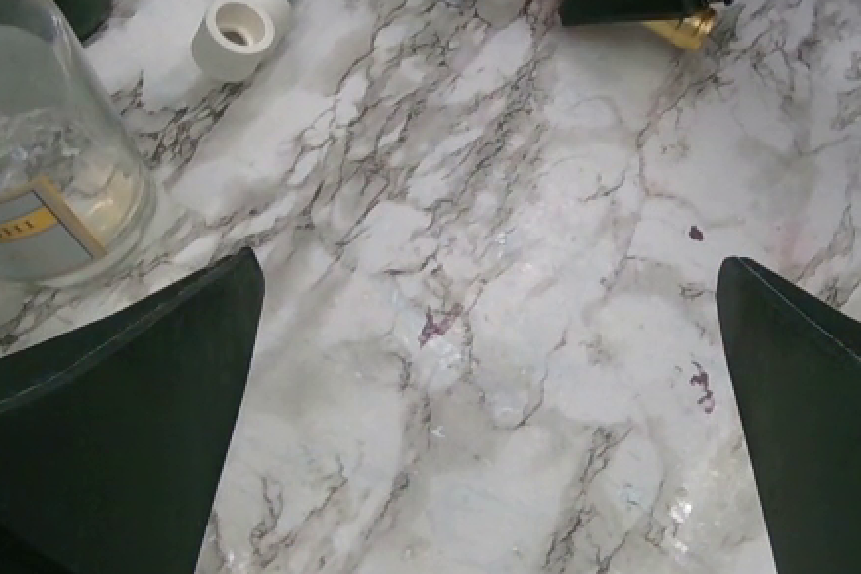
Prompt: Tell me: does a rightward step of the gripper take it toward the white cap at (x=242, y=30)?
Response: no

Prompt: Assuming the gripper stays put, which way should the wine bottle at (x=12, y=163) be moved to align with it? Answer left or right.
Response: right

Prompt: Which way, closer to the camera or farther from it, must the wine bottle at (x=12, y=163) be carried to arrive at the white cap at (x=242, y=30)?
Response: farther

Prompt: From what you can see on screen, is the wine bottle at (x=12, y=163) up or down from the white cap at (x=242, y=30)?
Response: down

